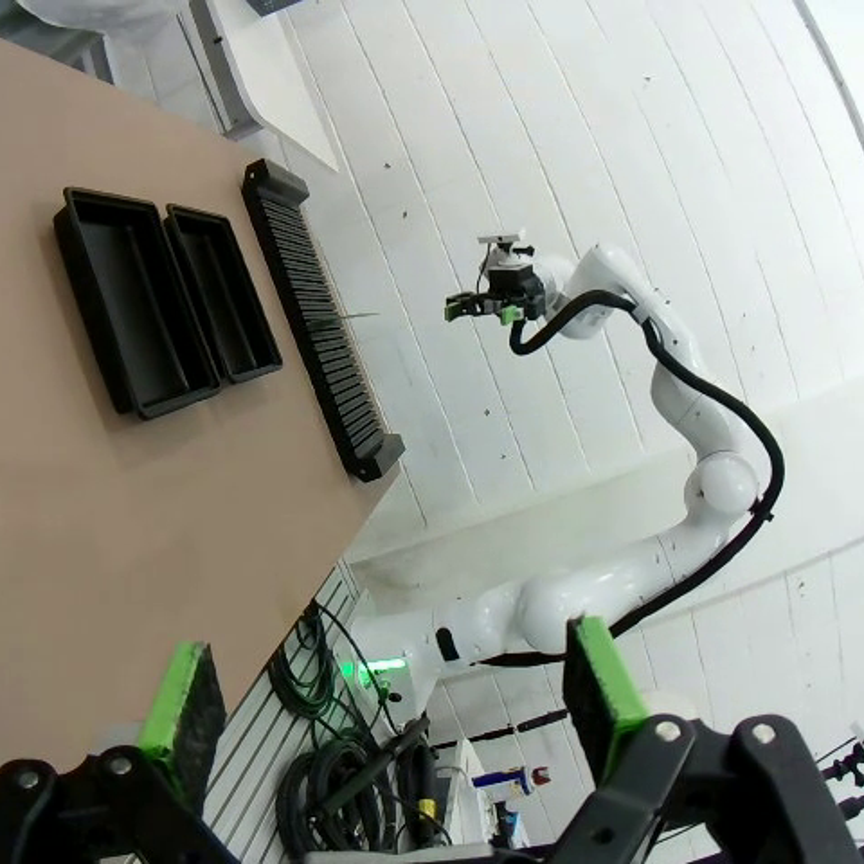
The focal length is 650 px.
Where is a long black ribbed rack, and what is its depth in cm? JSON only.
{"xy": [369, 450], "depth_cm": 93.0}
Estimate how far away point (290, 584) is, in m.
0.63
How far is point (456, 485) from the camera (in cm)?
215.8
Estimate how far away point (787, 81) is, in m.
1.68
